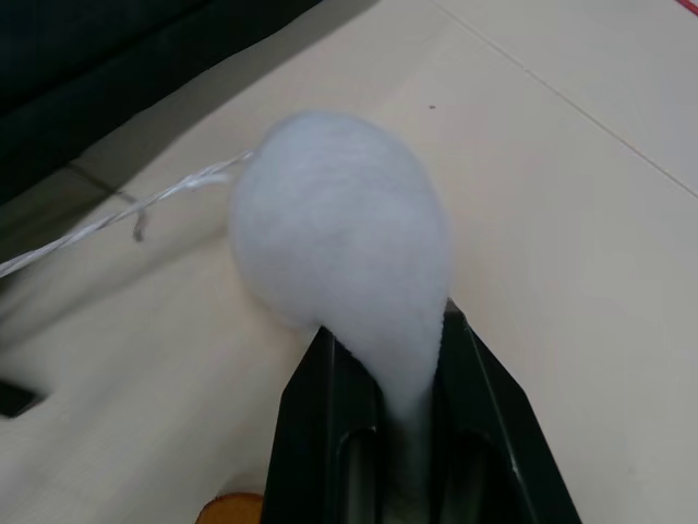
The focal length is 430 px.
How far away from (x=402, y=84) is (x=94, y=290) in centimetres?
12.6

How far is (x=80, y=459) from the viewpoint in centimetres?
9.0

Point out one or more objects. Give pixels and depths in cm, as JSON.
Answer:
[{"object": "white puff", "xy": [343, 235], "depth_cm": 7.1}]

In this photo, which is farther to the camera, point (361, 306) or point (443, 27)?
point (443, 27)

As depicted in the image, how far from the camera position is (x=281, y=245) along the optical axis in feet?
0.261

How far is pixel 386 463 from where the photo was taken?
2.58 inches

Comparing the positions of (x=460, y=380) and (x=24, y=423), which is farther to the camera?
(x=24, y=423)

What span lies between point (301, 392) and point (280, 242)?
0.029 metres

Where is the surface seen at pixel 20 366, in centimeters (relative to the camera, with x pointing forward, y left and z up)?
(9.4, 7.3, -2.4)

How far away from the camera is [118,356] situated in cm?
9.8

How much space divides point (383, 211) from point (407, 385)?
1.13 inches

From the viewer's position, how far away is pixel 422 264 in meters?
0.070

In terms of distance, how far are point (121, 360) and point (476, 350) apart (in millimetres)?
79

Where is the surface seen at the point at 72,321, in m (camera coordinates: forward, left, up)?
(0.099, 0.064, -0.014)

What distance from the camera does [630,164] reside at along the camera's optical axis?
189 millimetres

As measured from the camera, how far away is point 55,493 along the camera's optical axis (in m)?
0.087

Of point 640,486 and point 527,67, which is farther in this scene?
point 527,67

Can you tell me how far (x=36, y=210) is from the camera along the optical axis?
105mm
